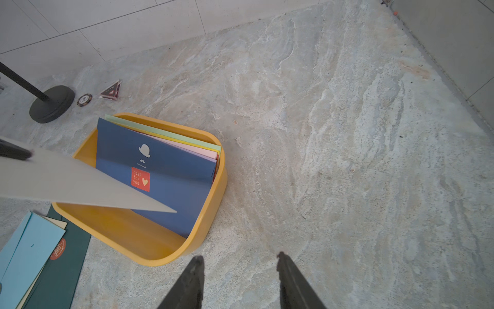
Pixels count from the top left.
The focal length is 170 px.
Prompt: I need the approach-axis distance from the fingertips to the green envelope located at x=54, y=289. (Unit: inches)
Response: 3.4

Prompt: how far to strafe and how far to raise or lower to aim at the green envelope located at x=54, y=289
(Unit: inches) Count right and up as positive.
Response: (-11.0, -7.2)

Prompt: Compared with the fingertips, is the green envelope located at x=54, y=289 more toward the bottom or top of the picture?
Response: bottom

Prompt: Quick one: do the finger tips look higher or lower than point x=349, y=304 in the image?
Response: higher

